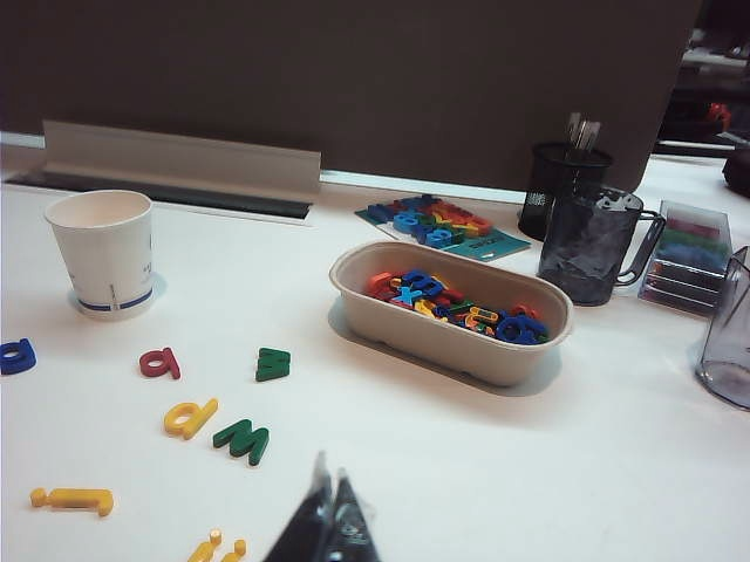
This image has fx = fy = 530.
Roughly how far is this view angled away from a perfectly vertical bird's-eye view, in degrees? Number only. 61
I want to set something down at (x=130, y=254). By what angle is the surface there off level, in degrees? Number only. 82
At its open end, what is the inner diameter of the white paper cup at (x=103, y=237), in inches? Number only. 2.7
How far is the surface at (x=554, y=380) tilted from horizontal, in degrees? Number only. 0
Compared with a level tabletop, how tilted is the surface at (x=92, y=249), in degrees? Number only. 81
